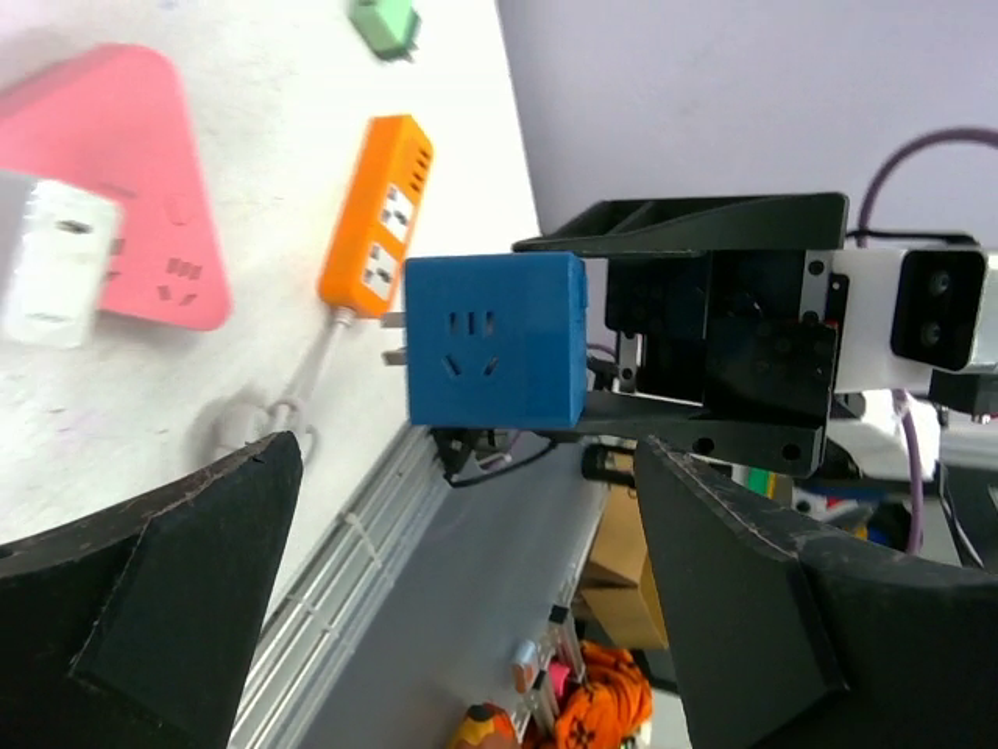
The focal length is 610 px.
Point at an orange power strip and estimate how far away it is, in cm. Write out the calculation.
Location: (371, 234)
Endpoints: (345, 204), (414, 225)
Size in the image = √((414 − 345)² + (225 − 204)²) = 72 px
Real size ≈ 5.6 cm
Distance from the camera = focal length × real size ÷ size in the image = 610 × 5.6 ÷ 72 = 47.4 cm
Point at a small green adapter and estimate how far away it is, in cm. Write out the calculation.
Location: (385, 24)
Endpoints: (357, 30), (417, 30)
Size in the image = 417 − 357 = 60 px
Real size ≈ 4.6 cm
Distance from the camera = focal length × real size ÷ size in the image = 610 × 4.6 ÷ 60 = 46.8 cm
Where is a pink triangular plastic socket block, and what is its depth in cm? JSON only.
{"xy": [99, 124], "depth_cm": 25.2}
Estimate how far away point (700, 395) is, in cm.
27.2
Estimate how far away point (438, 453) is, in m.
0.61
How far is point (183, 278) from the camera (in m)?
0.30
